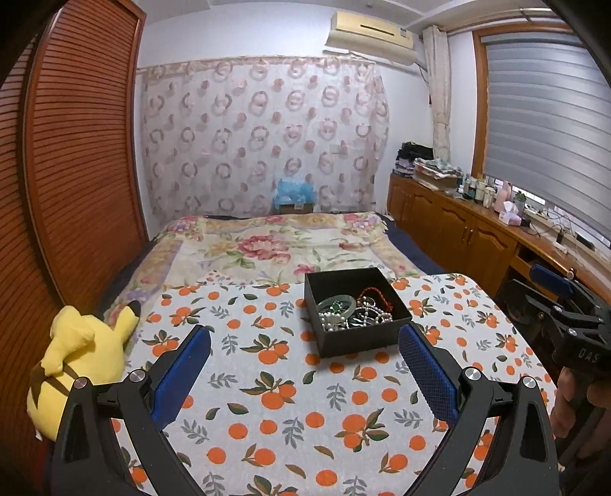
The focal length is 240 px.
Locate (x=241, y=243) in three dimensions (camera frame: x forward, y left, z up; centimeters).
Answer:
(122.2, 34.1, 8.5)

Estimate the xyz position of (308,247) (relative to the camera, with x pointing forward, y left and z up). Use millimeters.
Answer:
(1194, -17, 60)

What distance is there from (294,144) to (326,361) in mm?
2023

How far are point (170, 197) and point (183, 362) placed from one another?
2299mm

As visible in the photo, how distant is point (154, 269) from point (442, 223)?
1.847 m

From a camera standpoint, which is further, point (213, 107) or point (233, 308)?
point (213, 107)

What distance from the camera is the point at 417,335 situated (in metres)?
0.094

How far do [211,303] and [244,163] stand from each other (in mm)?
1846

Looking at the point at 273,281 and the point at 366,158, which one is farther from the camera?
the point at 366,158

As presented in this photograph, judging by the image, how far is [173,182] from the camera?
6.091 feet

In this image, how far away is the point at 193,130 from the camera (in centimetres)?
167.2

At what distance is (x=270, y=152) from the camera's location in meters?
1.933

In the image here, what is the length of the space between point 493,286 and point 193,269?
5.463 ft

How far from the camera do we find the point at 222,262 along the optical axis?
41.11 inches

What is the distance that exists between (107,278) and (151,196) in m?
1.452

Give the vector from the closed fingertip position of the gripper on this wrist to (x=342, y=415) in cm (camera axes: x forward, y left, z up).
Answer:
(9.7, -4.4, -14.7)

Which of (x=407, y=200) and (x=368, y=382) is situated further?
(x=407, y=200)

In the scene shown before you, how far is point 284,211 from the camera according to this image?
199.0cm

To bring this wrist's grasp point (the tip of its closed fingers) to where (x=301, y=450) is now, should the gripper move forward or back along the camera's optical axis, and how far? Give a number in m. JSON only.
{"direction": "forward", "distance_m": 0.058}

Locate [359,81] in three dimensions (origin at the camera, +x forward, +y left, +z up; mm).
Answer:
(1678, -508, 1649)

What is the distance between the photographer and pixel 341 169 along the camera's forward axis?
6.843ft

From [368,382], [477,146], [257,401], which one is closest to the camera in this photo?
[257,401]

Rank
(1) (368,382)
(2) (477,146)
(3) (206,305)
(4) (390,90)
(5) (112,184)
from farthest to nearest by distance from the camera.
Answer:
(4) (390,90), (2) (477,146), (5) (112,184), (3) (206,305), (1) (368,382)

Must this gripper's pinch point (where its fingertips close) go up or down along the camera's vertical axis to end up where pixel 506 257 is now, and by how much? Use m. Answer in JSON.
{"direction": "up", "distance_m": 0.048}

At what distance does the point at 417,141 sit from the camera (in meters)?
2.033

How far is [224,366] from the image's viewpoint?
27.8 cm

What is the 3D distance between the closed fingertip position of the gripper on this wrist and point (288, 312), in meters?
0.255
